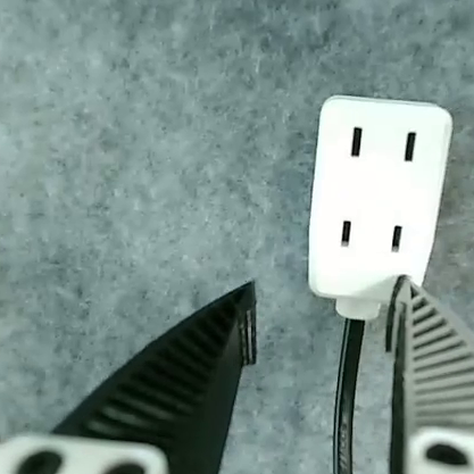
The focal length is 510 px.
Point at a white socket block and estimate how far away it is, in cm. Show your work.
Pixel: (380, 199)
Endpoints: (366, 298), (388, 100)
Size in the image = √((388 - 366)² + (298 - 100)²) = 199 px
Actual size ≈ 4.7 cm
Depth = focal length × actual size / size in the image = 510 × 4.7 / 199 = 12.0 cm
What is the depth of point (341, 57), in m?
0.133
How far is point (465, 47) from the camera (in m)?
0.127
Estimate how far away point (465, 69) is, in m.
0.129
